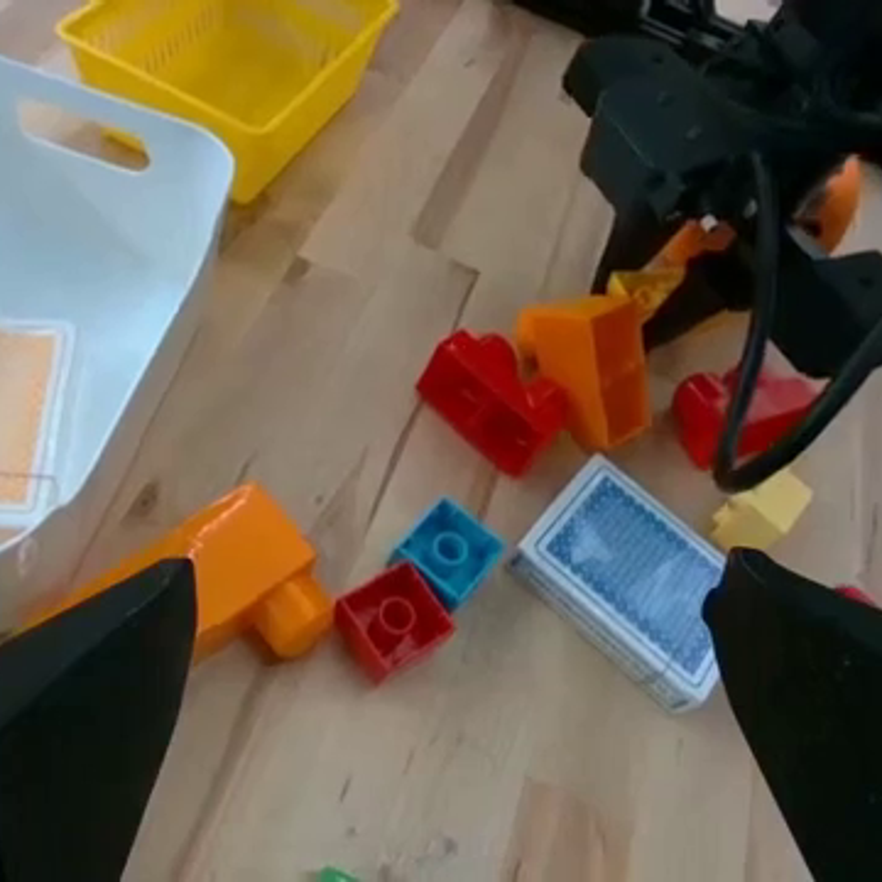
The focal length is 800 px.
Making a two-panel strip of the small red block seen at (393, 621) and the orange block seen at (258, 589) arranged as they are in the photo, which panel goes on the right, the orange block seen at (258, 589) or the small red block seen at (393, 621)?
Answer: the small red block
Excluding the object nearer the left edge of the view, which one remains, the orange block seen at (258, 589) or the blue block seen at (454, 550)?
Answer: the blue block
